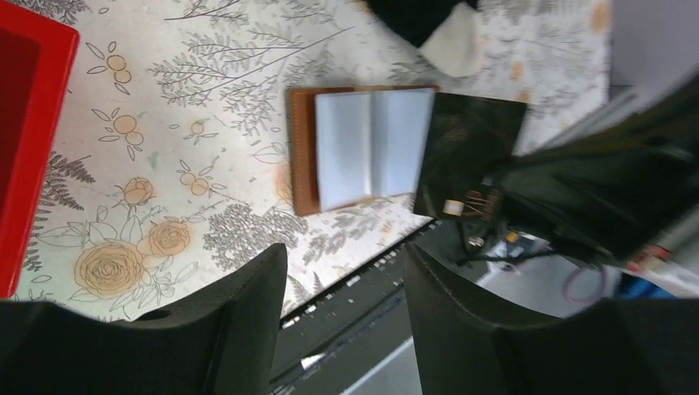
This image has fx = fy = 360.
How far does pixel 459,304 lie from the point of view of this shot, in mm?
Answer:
~79 mm
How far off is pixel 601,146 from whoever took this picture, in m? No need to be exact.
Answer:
~0.18 m
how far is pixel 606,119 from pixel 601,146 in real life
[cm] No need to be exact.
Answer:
~45 cm
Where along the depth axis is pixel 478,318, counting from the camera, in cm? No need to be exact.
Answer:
~7 cm
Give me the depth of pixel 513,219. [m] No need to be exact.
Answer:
~0.43 m
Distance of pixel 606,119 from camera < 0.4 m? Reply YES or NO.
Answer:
NO
